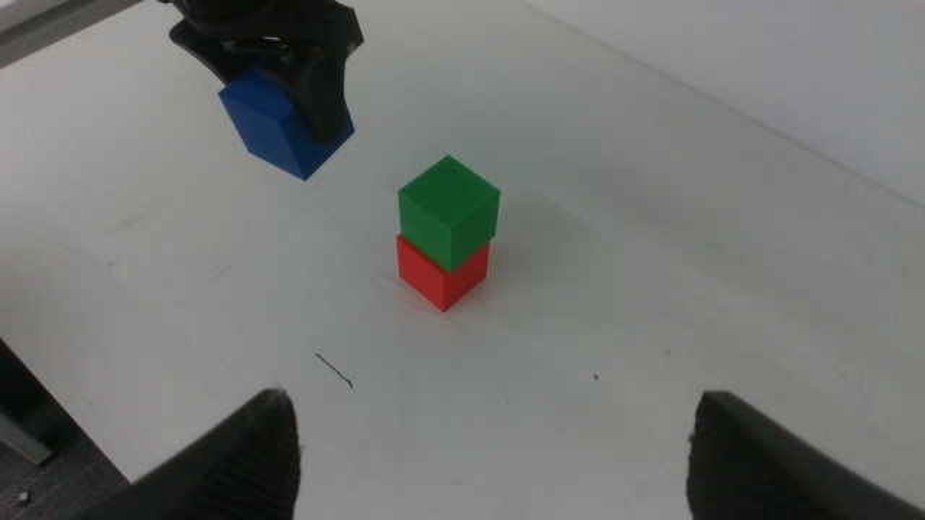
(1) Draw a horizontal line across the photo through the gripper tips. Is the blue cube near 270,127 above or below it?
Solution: Above
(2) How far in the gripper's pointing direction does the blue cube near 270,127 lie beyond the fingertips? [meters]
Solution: ~0.252 m
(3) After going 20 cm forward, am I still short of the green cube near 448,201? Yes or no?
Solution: Yes
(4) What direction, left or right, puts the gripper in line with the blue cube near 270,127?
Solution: Left
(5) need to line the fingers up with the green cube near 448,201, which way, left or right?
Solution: Left
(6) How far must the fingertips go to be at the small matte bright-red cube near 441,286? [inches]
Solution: ~14.4 in
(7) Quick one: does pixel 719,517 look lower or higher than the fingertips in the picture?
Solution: Lower
